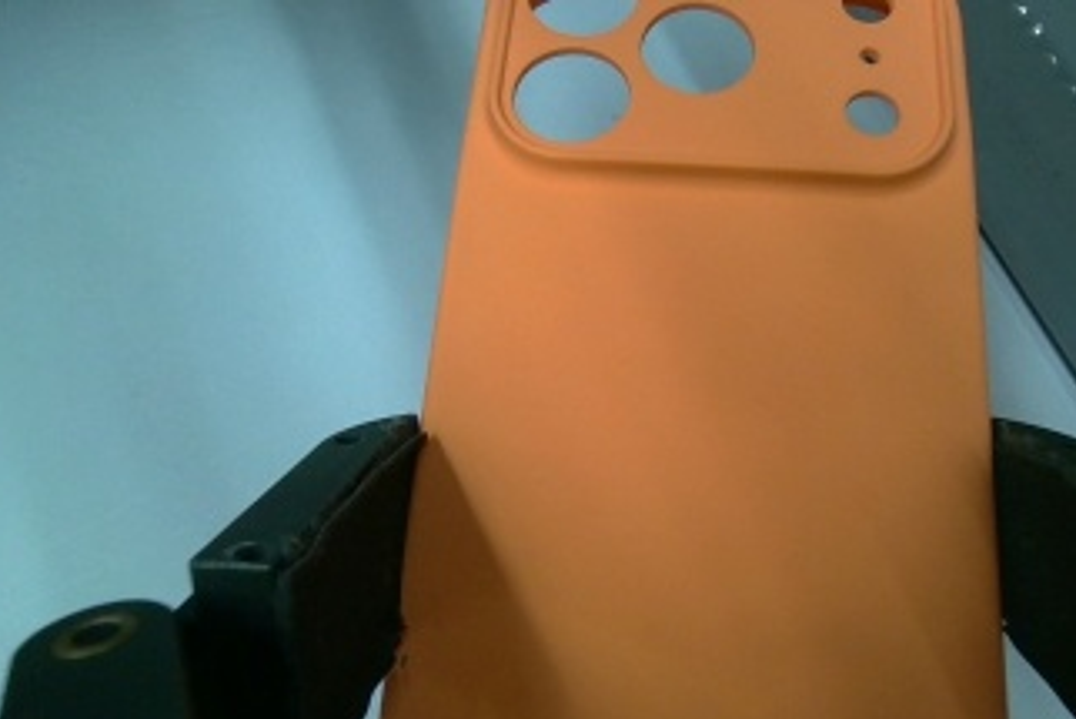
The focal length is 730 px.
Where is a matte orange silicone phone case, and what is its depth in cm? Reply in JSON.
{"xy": [700, 576], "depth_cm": 7.8}
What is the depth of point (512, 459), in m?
0.082
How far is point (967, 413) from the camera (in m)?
0.081
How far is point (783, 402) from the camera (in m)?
0.082
